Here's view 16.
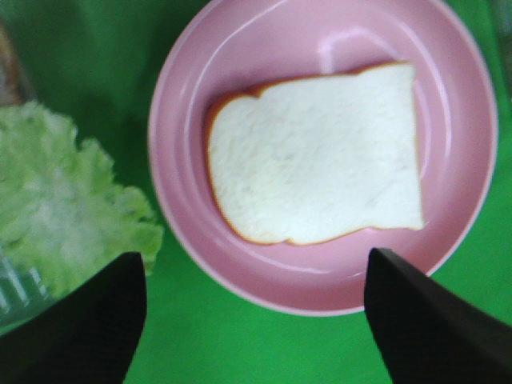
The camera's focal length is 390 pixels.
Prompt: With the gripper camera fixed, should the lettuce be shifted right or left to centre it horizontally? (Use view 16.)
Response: right

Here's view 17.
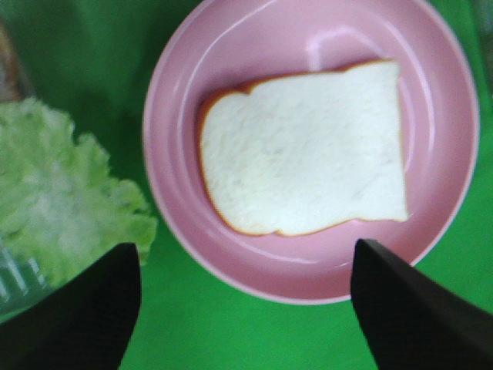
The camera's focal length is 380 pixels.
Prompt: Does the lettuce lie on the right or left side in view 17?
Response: left

